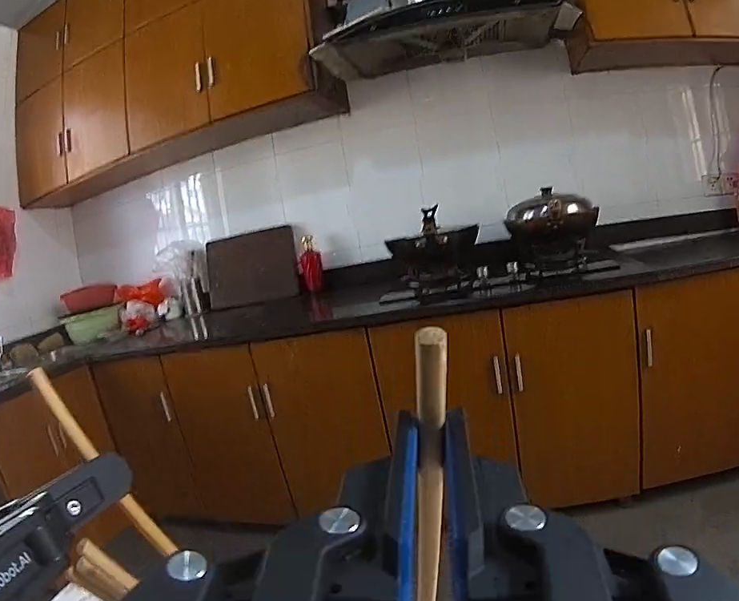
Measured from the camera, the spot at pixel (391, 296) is 1.52 metres away.
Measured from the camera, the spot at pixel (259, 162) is 1.98 metres away.
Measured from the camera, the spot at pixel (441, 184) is 1.81 metres away.
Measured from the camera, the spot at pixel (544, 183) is 1.72 metres away.
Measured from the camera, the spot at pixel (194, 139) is 1.75 metres away.
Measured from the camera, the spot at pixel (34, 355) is 1.87 metres away.
